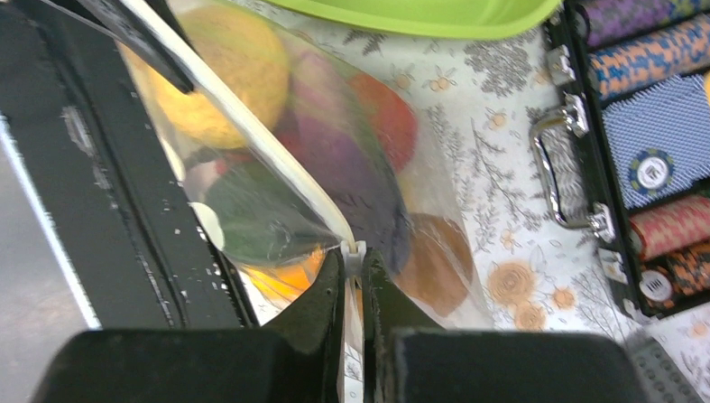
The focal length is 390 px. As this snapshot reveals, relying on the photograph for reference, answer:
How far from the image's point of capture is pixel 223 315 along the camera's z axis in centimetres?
35.7

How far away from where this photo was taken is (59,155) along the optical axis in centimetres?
33.6

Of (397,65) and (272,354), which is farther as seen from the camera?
(397,65)

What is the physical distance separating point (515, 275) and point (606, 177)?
0.116 metres

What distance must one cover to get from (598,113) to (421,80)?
0.482 ft

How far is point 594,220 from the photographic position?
33.4 cm

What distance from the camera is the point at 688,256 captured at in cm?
33.6

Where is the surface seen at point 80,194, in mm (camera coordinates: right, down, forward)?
(-240, -6, 340)

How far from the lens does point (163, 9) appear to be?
119mm

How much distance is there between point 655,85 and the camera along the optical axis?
328mm

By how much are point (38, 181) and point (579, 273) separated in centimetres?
49.9

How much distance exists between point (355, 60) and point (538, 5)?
146 millimetres

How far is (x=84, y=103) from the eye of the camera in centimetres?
33.3

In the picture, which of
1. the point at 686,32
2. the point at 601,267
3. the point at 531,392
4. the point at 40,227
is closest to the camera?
the point at 531,392

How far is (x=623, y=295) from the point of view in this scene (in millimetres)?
344

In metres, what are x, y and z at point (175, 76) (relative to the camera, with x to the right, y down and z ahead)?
(-0.058, -0.040, 0.125)

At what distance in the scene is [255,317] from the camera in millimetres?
360

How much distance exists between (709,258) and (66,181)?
1.846ft

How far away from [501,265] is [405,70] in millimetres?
199

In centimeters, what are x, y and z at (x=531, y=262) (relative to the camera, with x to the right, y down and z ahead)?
(16.8, 5.8, 36.7)

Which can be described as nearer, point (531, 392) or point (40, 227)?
point (531, 392)

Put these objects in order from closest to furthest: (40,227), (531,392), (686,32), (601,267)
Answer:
(531,392) → (686,32) → (40,227) → (601,267)
